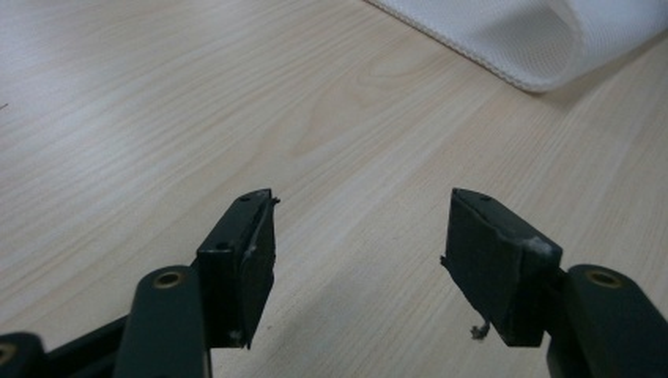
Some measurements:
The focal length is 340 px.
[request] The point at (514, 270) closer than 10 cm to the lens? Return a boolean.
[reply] True
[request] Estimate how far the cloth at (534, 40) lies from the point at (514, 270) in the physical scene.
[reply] 26.2 cm
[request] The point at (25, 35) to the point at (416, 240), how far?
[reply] 29.3 cm
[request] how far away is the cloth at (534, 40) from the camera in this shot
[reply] 26.4 cm
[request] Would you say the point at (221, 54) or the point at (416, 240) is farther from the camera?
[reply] The point at (221, 54)
